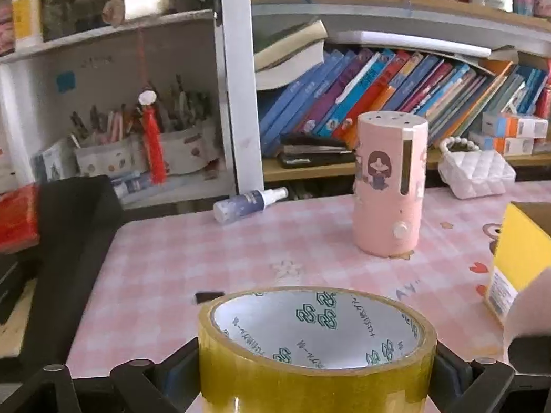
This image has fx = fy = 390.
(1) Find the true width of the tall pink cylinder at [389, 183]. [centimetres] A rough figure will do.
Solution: 8 centimetres.
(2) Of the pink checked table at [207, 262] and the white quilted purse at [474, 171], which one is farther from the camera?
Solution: The white quilted purse.
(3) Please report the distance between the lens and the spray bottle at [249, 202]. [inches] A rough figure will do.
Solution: 22 inches.
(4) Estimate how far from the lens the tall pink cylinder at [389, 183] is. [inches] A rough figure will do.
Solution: 17 inches.
